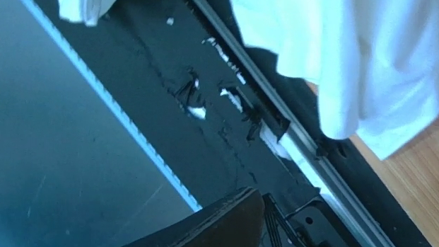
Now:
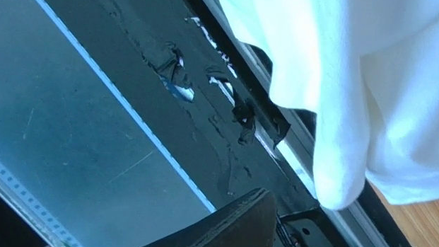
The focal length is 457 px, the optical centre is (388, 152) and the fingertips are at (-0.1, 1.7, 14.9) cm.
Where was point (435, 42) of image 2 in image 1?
out of view
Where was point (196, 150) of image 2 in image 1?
[205, 168]
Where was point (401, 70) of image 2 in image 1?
out of view
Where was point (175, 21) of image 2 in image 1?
[194, 46]
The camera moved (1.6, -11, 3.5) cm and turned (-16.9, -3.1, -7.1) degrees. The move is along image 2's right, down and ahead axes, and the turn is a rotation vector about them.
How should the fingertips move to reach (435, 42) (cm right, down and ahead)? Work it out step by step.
In image 1: out of view, so can't triangulate
Depth ≈ 14.9 cm
Right of the camera = (x - centre x) × depth / focal length = (435 - 388) × 14.9 / 457 = 1.5 cm
Down from the camera = (y - centre y) × depth / focal length = (42 - 152) × 14.9 / 457 = -3.6 cm
Offset = (right, down, depth) - fingertips = (1.5, -3.6, 14.9) - (-0.1, 1.7, 14.9) = (1.6, -5.3, 0.0) cm
Between the fingers? no
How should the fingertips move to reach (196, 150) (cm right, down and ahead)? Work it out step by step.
In image 1: (205, 168)
Lens distortion: small
Without the rotation = (205, 168) rotated by (16.9, 3.1, 7.1) degrees = (234, 10)
Disparity in y = 10 - 150 = -140 px
Pixels from centre = 10 - 152 = -142 px
Depth = (focal length × move down - pixels from centre × move ahead) / disparity = (457 × (-11) - (-142) × 3.5) / (-140) = (-5027 - (-497)) / (-140) = -4530 / (-140) = 32.4 cm
Right of the camera = (x - centre x) × depth / focal length = (196 - 388) × 32.4 / 457 = -13.6 cm
Down from the camera = (y - centre y) × depth / focal length = (150 - 152) × 32.4 / 457 = -0.1 cm
Offset = (right, down, depth) - fingertips = (-13.6, -0.1, 32.4) - (-0.1, 1.7, 14.9) = (-13.5, -1.8, 17.5) cm
Between the fingers? no
